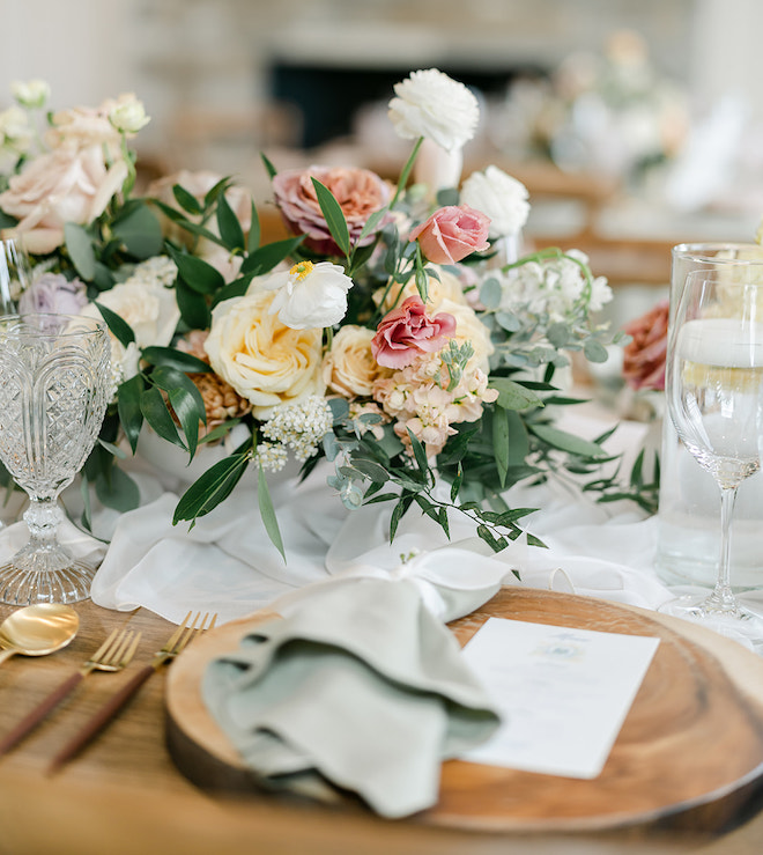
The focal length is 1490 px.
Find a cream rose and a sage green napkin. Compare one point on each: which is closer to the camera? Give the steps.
Cream rose: at (264, 354), depth: about 99.0 cm
Sage green napkin: at (350, 698), depth: about 73.3 cm
Compare the depths: 73.3 < 99.0
Closer to the camera: sage green napkin
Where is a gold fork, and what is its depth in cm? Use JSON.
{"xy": [132, 687], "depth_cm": 82.1}
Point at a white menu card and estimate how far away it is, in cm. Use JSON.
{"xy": [556, 694], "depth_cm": 79.0}
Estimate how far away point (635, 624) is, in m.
0.88
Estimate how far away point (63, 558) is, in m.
1.01
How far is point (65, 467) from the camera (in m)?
0.97
